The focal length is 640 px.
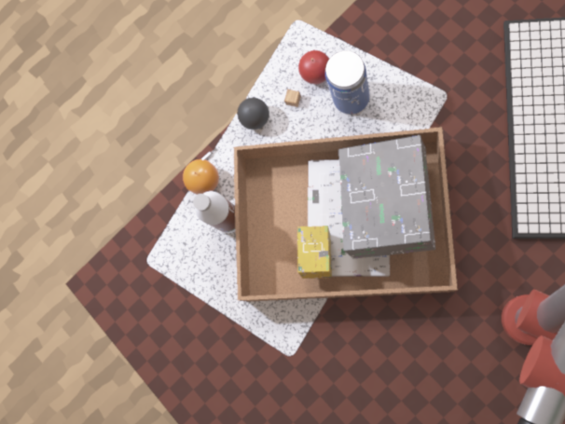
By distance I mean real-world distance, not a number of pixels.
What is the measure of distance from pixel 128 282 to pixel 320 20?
4.255 feet

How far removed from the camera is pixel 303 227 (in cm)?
117.4

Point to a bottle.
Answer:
[215, 212]

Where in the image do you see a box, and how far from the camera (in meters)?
[314,252], 1.159 meters

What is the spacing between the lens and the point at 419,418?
117.4cm

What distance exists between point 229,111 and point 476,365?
1344 mm

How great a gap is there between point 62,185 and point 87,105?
0.309 m

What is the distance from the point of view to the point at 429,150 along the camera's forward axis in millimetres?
1252

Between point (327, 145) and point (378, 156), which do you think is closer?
point (378, 156)

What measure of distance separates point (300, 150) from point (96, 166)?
1234 millimetres

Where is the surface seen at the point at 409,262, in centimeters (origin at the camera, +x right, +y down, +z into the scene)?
(24.4, 9.6, 122.2)

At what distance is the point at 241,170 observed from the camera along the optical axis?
50.31 inches

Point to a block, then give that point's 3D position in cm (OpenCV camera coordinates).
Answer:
(292, 98), at (2.0, -23.2, 129.7)

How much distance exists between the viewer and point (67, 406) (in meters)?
2.148

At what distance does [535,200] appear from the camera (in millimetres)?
1187

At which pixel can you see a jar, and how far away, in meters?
(348,82), 1.148 meters

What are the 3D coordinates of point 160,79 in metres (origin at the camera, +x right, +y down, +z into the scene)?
(-0.441, -0.480, 2.296)

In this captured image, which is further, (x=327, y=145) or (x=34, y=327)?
(x=34, y=327)

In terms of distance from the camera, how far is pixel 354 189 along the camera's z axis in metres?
1.164

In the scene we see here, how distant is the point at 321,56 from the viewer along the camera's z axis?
1.267 m

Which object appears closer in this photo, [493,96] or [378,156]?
[378,156]
